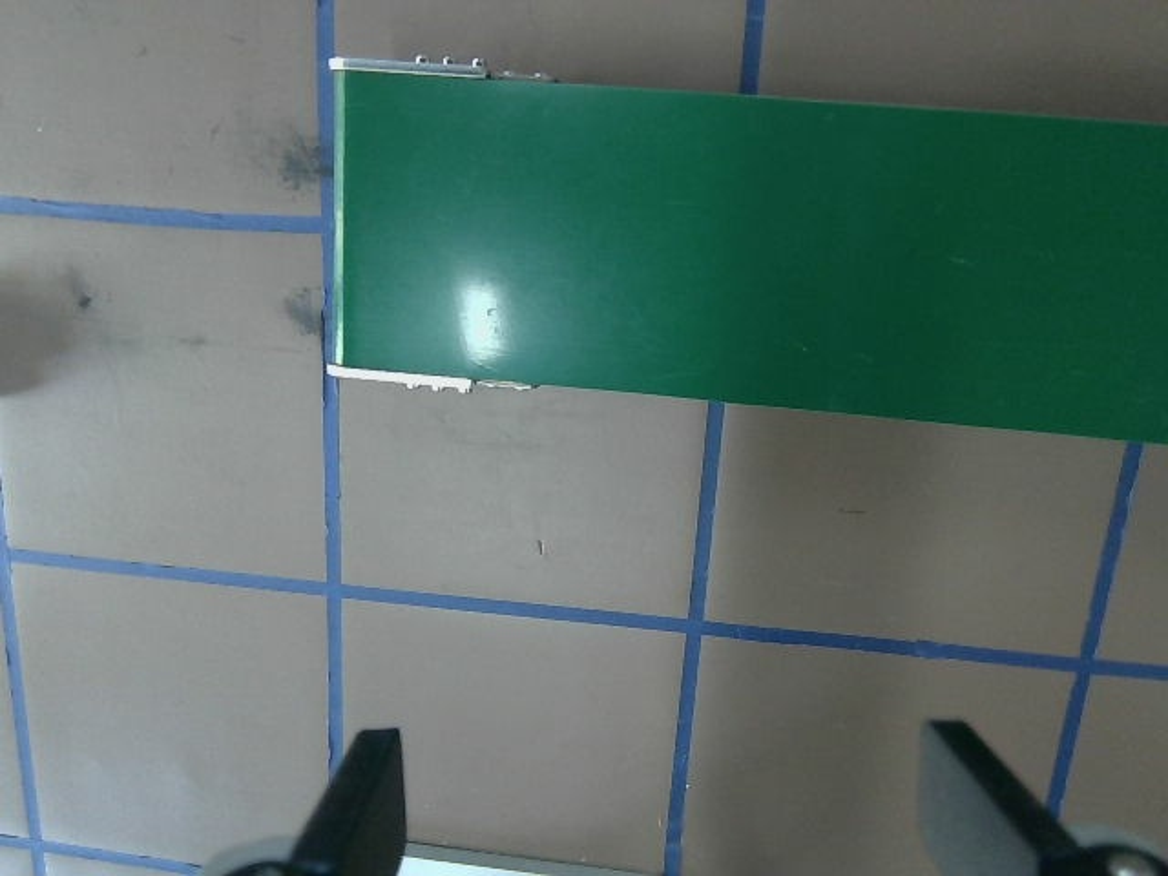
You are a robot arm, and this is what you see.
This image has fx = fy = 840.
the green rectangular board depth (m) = 0.41
